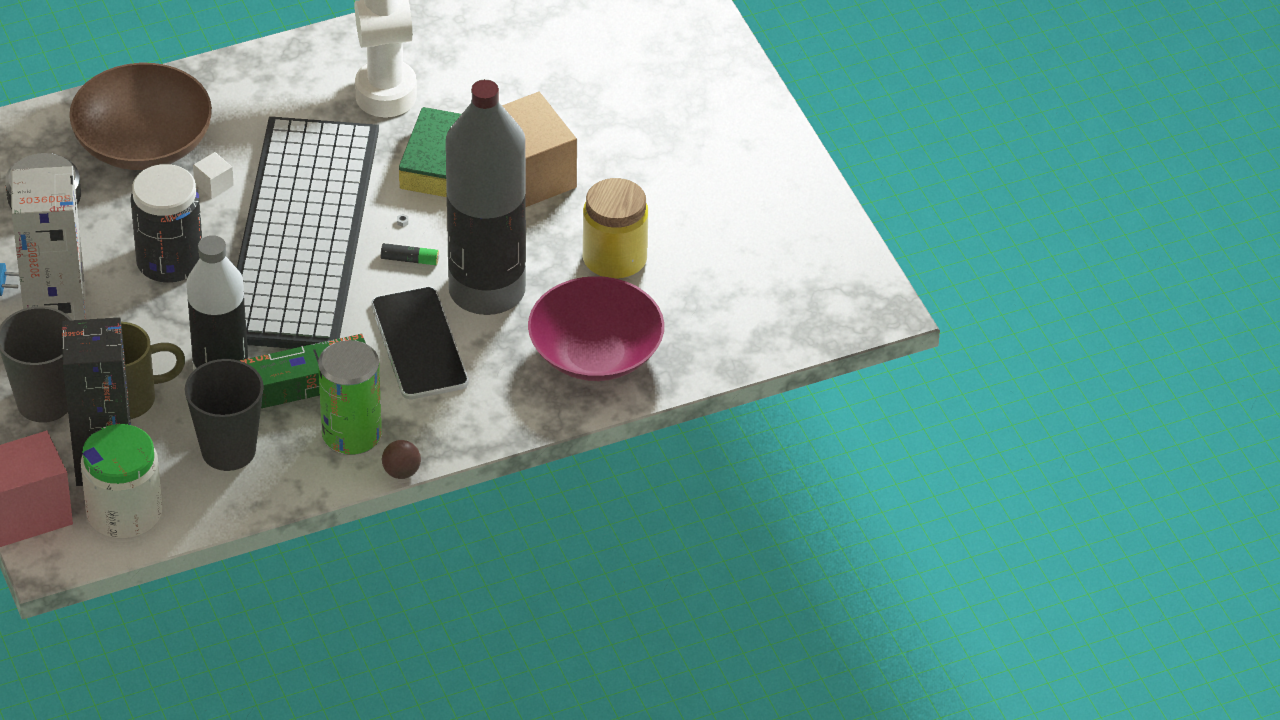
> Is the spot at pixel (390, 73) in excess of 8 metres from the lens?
No
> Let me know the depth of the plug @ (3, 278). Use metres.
5.16 metres
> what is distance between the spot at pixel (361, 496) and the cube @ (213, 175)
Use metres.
0.50 metres
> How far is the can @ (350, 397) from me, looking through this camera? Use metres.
4.93 metres
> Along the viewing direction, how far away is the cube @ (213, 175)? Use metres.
5.25 metres
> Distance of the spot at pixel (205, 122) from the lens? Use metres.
5.32 metres
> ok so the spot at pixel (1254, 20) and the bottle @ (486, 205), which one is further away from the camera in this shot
The spot at pixel (1254, 20)
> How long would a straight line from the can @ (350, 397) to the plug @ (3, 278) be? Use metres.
0.49 metres
